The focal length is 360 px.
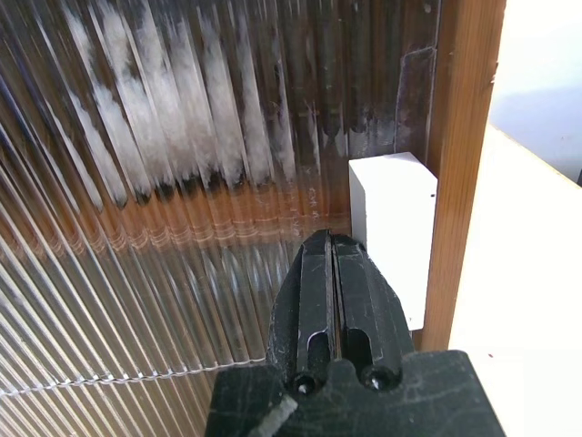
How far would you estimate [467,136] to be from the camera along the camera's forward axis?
98mm

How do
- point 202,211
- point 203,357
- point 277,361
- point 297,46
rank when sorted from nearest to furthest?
point 277,361 < point 297,46 < point 202,211 < point 203,357

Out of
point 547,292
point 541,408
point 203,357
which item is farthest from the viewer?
point 547,292

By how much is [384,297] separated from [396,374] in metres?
0.019

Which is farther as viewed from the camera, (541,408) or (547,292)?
(547,292)

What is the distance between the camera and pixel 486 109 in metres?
0.099

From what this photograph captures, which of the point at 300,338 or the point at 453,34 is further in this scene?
the point at 453,34

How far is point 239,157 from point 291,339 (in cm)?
5.6

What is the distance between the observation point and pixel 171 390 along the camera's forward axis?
168mm

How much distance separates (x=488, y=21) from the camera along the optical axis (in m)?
0.088

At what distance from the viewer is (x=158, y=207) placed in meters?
0.112

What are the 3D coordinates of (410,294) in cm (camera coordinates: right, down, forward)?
(3.9, 2.4, 11.1)

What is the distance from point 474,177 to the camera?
0.099m

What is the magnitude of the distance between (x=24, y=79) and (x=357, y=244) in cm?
10.1

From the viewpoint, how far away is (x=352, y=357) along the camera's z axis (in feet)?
0.234

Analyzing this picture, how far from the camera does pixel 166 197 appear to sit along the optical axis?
0.110m

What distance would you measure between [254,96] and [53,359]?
0.147m

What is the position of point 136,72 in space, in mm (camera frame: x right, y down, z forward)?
(-38, -37, 89)

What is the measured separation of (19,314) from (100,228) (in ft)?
0.205

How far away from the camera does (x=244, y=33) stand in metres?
0.084

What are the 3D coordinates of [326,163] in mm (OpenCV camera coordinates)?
(12, -16, 106)

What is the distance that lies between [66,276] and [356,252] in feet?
0.346

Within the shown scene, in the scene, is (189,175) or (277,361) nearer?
(277,361)
